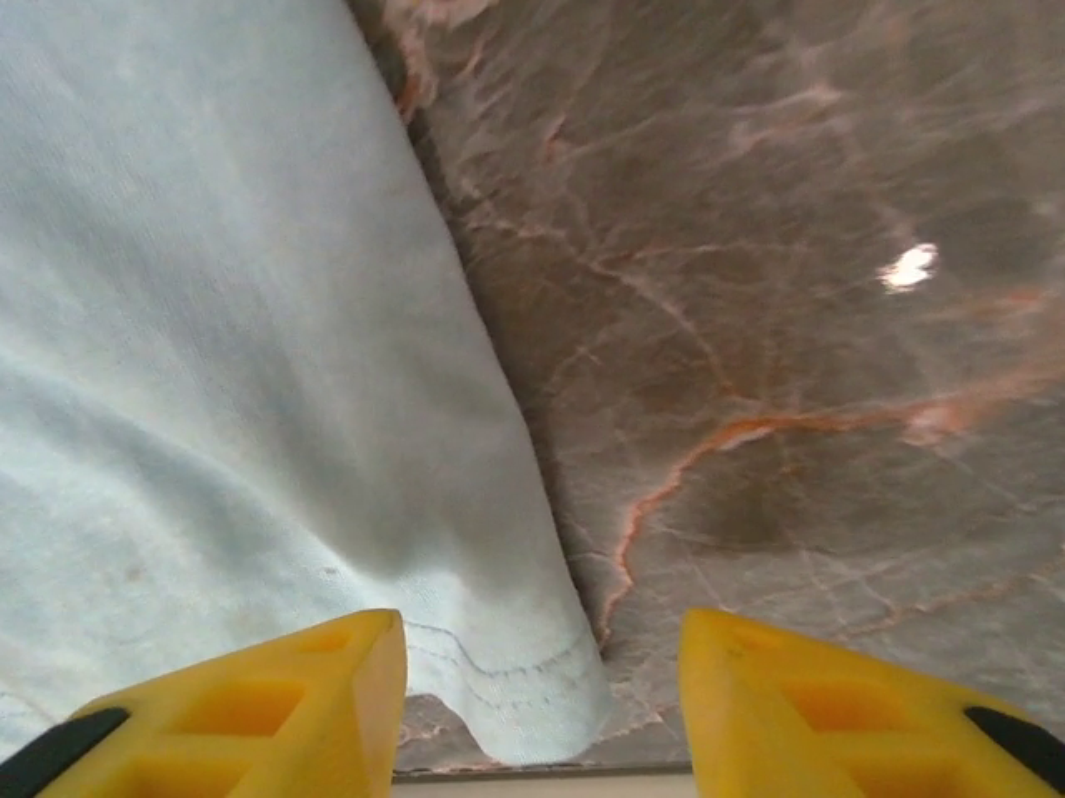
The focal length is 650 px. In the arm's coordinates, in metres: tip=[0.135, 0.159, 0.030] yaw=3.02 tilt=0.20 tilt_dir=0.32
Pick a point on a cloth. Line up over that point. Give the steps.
Cloth: pixel (263, 436)
Where the gripper would land: (557, 569)
Gap right in the image ≈ -0.043 m
Gap up in the image ≈ 0.024 m
Image right, in the arm's axes = (cos(yaw), sin(yaw)) = (cos(3.02), sin(3.02)) = (-0.993, 0.121)
Image up, in the arm's axes = (-sin(yaw), cos(yaw)) = (-0.121, -0.993)
Move = gap right × image right + gap up × image up = -0.043 × (-0.993, 0.121) + 0.024 × (-0.121, -0.993) = (0.040, -0.029) m
Goal = tip + move = (0.135, 0.159) + (0.040, -0.029) = (0.175, 0.130) m
Length of the move = √(0.040² + (-0.029)²) = 0.049 m
Lined up already (within 0.02 m)? 0.049 ≥ 0.02, so no
